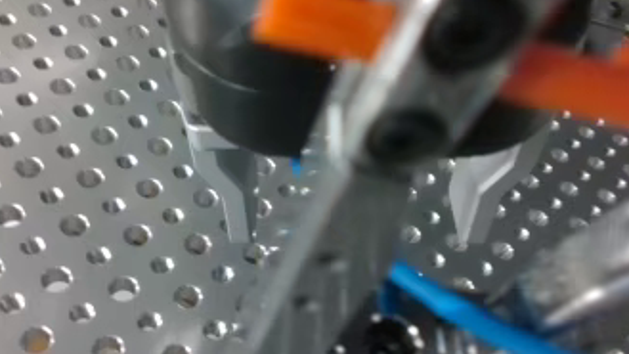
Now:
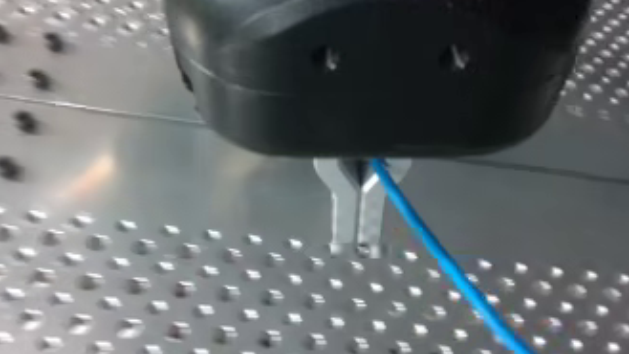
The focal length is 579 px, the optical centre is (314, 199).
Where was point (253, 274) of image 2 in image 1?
out of view
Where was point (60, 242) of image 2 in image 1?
out of view
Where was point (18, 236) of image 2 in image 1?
out of view
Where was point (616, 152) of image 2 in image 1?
out of view
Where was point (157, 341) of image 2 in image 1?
out of view
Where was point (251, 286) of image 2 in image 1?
out of view
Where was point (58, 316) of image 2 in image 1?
out of view
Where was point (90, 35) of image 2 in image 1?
out of view
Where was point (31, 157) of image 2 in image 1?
out of view
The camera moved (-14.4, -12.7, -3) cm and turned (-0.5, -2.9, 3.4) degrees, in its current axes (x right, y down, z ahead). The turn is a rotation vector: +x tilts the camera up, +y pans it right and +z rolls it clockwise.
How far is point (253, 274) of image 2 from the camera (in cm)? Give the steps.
Same point in image 1: out of view, so can't triangulate
Estimated depth ≈ 27.4 cm
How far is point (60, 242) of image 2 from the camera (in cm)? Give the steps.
Same point in image 1: out of view, so can't triangulate
Estimated depth ≈ 26.6 cm
